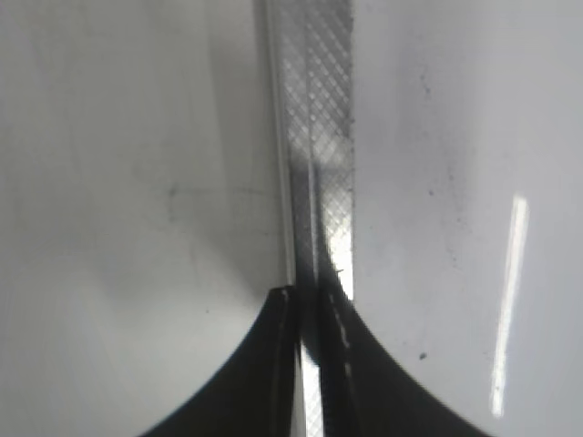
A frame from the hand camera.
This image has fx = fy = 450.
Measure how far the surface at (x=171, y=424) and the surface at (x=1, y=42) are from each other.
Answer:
roughly 7.8 centimetres
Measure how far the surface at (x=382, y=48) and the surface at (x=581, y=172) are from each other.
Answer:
roughly 6.5 centimetres
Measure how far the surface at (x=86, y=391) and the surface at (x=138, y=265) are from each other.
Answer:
roughly 3.9 centimetres
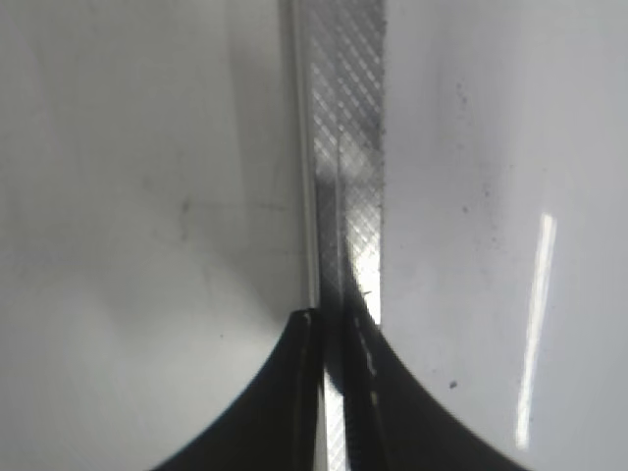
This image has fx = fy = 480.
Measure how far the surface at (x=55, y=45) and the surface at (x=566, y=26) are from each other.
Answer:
roughly 9.8 centimetres
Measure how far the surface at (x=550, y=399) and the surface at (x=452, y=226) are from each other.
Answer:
roughly 6.5 centimetres
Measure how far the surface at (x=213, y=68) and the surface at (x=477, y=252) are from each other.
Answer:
roughly 7.2 centimetres
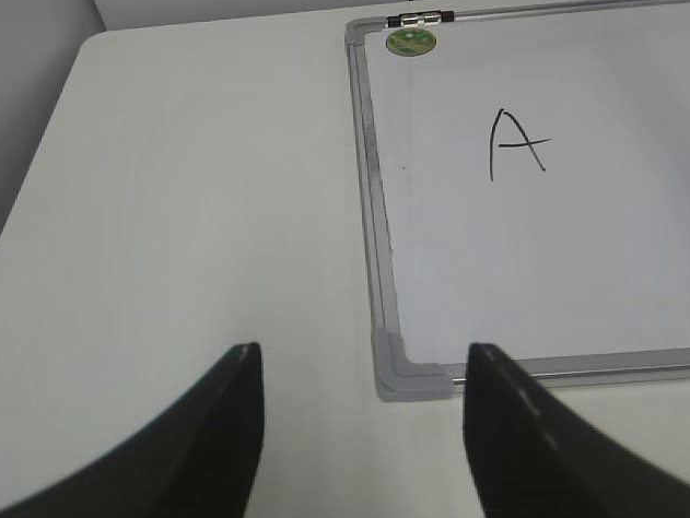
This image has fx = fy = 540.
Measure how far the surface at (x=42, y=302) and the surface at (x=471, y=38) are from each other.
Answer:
roughly 47.8 centimetres
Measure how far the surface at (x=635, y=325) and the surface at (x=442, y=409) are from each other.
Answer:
roughly 14.2 centimetres
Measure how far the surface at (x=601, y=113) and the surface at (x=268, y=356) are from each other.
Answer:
roughly 36.6 centimetres
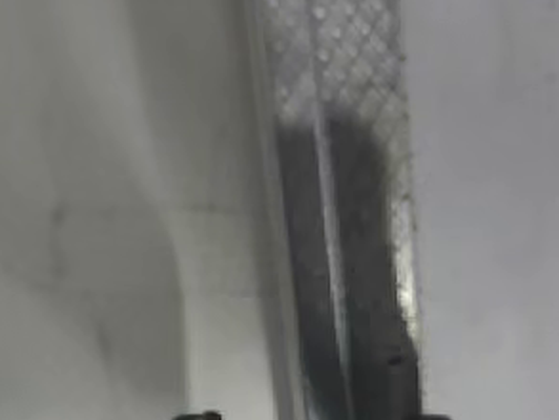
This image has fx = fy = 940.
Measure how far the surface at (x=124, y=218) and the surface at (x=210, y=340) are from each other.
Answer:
roughly 2.0 centimetres
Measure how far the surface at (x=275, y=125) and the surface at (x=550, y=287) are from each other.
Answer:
roughly 4.3 centimetres
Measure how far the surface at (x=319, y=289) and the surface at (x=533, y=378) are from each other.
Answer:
roughly 3.5 centimetres
